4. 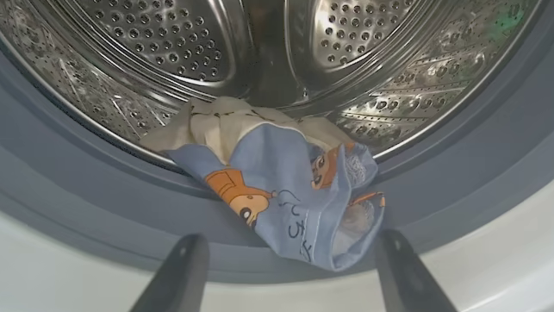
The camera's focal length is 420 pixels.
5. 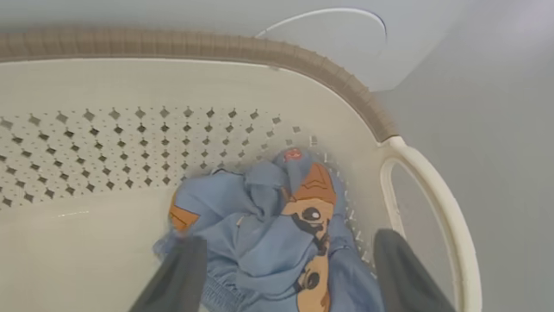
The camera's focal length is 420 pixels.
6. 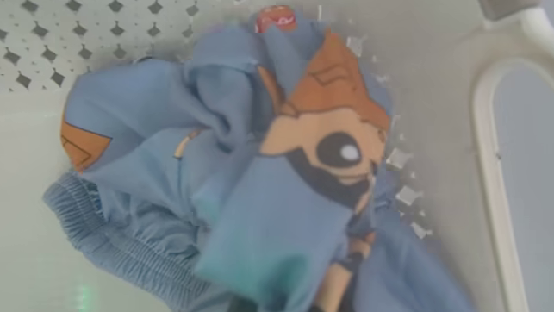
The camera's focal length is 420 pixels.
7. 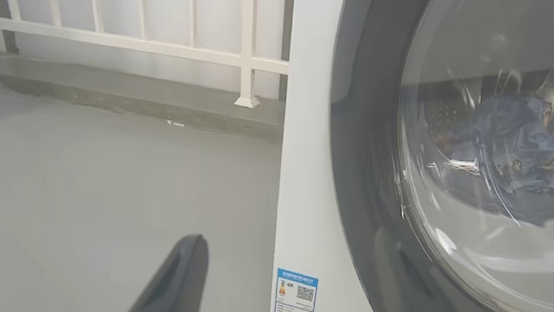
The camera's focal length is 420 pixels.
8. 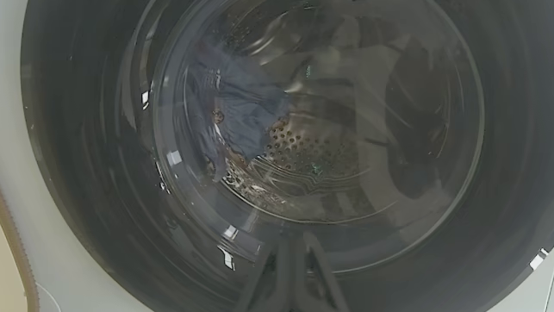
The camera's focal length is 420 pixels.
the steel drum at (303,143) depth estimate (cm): 45
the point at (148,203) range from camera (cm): 42
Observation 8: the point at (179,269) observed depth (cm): 42
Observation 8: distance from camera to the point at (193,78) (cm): 43
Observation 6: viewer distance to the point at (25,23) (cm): 15
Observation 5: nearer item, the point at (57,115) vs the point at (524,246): point at (57,115)
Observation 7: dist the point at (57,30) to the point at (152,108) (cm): 48
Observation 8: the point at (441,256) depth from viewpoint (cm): 40
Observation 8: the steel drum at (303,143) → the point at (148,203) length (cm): 17
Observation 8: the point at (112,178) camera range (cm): 40
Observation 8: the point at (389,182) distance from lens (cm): 42
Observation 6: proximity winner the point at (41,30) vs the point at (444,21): point at (444,21)
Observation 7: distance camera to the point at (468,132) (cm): 53
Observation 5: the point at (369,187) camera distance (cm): 23
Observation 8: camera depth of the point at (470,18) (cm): 33
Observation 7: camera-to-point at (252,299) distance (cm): 78
